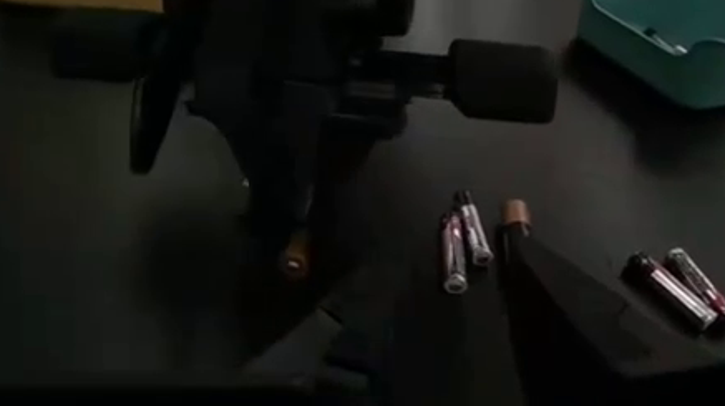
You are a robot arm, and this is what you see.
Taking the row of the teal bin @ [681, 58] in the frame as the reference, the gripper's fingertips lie below it.
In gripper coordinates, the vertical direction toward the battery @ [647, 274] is down.
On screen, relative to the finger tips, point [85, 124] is higher.
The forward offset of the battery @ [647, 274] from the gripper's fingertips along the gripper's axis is 12.3 cm.
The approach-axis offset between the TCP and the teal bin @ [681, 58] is 28.0 cm.
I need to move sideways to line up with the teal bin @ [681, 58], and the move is 18.3 cm right.
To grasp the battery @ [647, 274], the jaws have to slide right.
